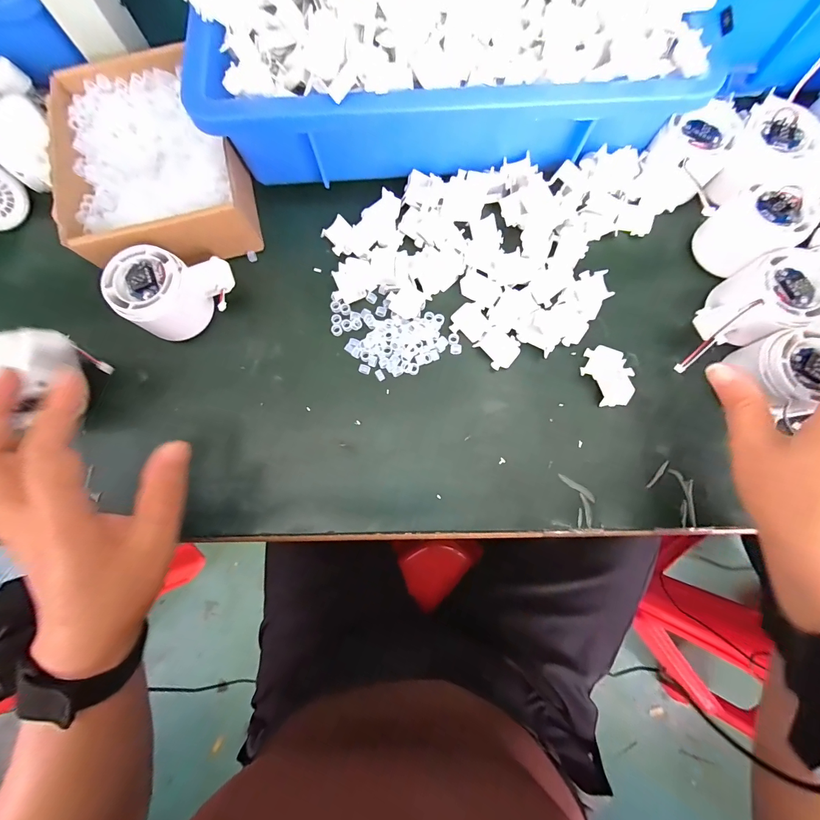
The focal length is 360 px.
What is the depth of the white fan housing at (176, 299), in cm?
28.3
